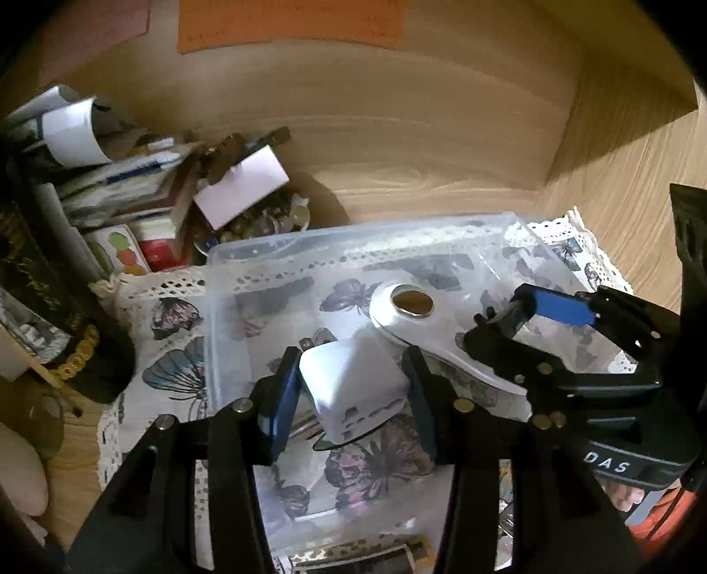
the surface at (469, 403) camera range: 3 in
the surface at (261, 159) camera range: 7 in
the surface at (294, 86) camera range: 8 in
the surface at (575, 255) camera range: 12 in
